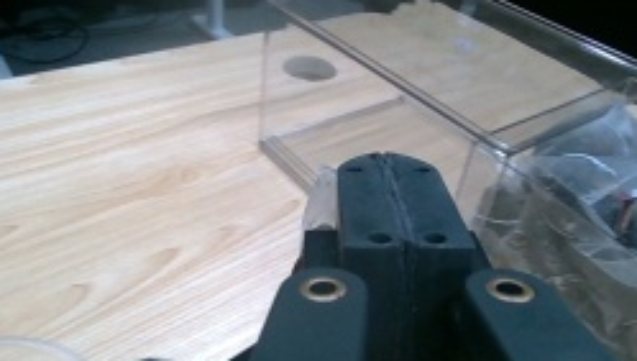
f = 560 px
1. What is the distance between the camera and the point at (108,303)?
11 in.
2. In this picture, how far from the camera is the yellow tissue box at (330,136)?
Not in the image.
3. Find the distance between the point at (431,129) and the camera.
10 in.
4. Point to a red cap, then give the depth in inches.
No red cap in this image.
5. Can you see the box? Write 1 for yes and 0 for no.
1
